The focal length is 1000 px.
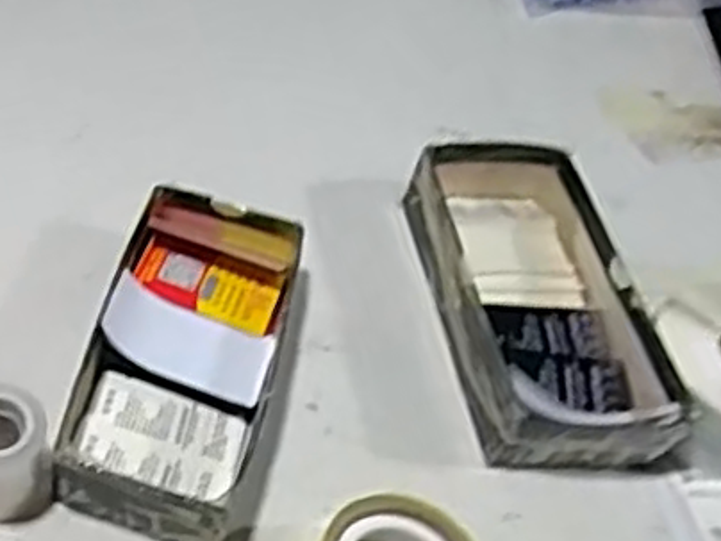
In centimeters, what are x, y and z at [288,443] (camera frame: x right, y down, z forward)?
(-4.9, 10.3, 62.2)

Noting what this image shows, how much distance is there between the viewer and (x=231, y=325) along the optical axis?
0.627m

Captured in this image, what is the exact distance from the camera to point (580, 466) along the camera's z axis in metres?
0.666

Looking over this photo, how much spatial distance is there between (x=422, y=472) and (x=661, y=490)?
0.462ft

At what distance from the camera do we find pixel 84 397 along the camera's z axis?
58.7cm

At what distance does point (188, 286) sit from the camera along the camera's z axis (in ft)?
2.091

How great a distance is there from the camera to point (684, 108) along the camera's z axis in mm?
904

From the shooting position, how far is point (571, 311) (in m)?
0.718

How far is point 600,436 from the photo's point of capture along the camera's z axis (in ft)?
2.099

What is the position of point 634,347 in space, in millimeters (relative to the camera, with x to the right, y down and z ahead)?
(155, 44, 695)

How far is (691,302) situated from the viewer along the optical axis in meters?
0.711

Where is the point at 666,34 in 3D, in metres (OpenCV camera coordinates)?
(0.248, -0.207, 0.961)

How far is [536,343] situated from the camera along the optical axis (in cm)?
69.7
